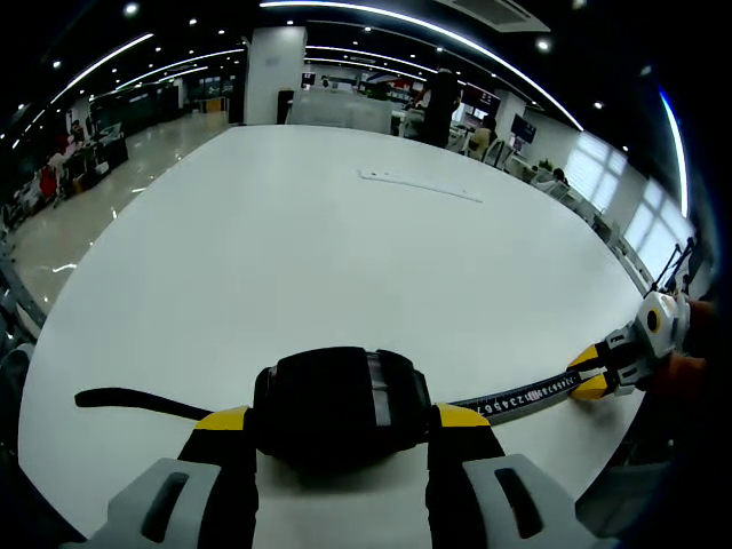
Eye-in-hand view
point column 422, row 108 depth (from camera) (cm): 259.8
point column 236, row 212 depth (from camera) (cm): 29.1
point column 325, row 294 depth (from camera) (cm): 22.0
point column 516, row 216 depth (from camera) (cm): 50.8
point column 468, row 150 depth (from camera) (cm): 295.1
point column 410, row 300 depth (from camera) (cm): 23.3
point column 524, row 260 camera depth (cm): 35.1
